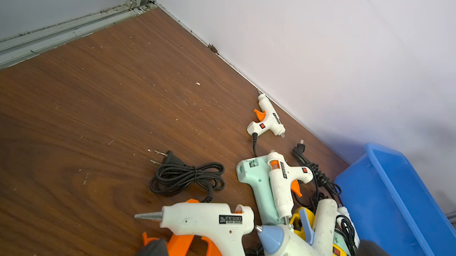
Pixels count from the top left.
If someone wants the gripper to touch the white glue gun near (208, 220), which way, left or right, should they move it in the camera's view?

left

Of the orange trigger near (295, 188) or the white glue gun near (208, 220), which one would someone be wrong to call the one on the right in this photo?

the white glue gun

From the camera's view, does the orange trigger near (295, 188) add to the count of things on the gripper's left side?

no

